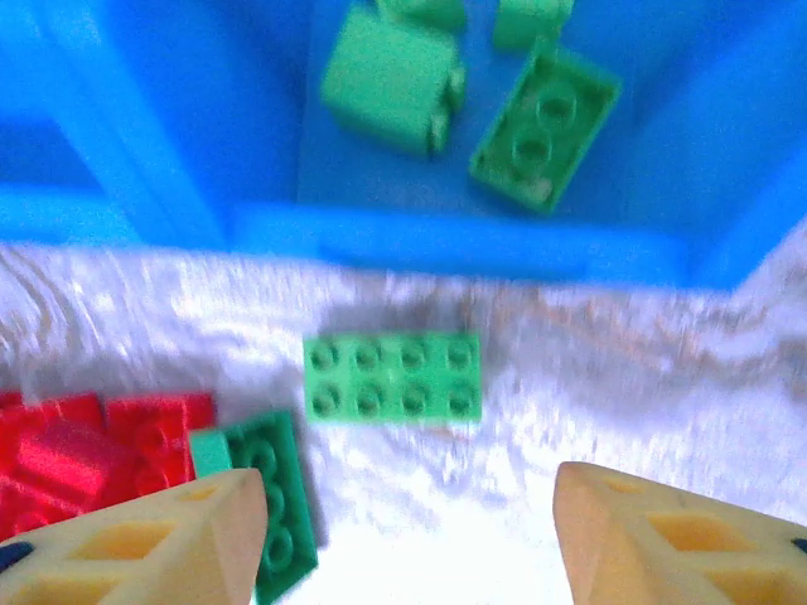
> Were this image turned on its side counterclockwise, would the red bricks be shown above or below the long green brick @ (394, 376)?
below
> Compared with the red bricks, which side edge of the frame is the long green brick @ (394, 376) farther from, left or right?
left
